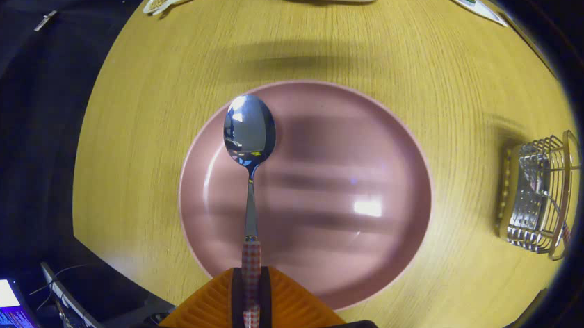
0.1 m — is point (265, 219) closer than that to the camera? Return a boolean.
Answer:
False
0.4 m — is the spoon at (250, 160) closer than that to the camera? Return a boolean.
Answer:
True
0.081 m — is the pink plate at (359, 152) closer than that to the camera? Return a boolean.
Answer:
False
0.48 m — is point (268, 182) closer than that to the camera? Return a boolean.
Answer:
True
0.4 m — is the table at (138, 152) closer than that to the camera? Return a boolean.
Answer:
True
